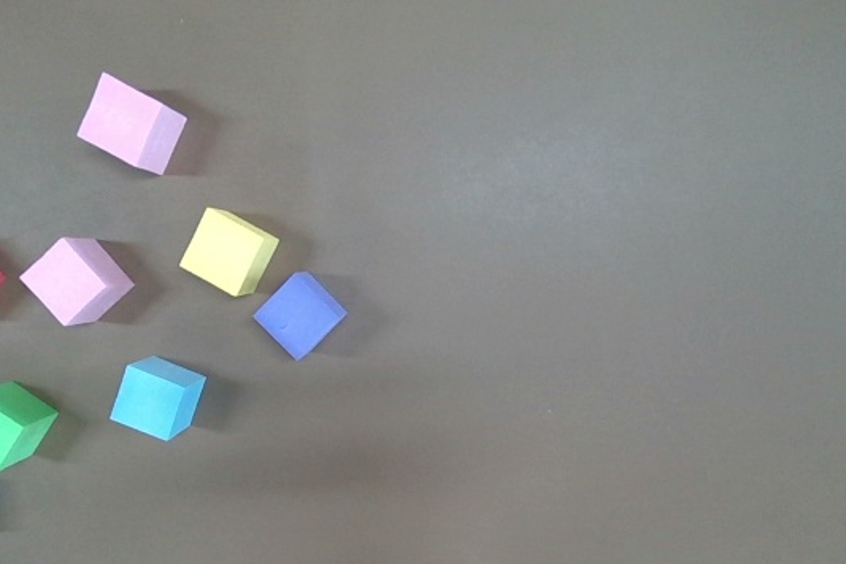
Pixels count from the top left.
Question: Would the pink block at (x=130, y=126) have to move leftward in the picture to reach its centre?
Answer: no

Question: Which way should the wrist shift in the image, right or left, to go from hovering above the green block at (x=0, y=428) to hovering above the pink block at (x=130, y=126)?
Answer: right

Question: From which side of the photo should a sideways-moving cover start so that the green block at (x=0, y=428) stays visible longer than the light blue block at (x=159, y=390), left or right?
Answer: right

